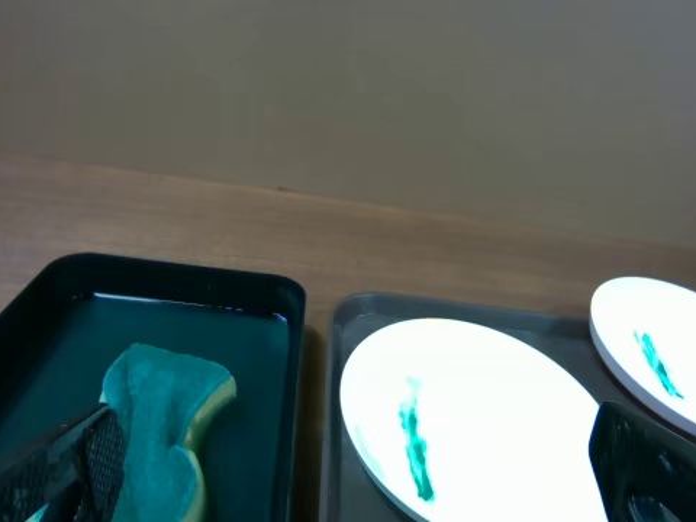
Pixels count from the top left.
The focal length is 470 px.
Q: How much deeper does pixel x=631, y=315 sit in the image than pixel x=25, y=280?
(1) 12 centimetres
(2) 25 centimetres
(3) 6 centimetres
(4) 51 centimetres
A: 3
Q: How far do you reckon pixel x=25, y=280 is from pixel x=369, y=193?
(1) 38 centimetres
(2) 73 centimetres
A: 1
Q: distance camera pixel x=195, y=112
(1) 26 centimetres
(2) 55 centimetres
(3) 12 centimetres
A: 2
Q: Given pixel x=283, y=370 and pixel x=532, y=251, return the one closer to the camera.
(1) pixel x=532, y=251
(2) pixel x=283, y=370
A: 2
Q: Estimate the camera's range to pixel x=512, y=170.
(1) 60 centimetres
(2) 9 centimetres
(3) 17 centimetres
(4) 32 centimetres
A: 1
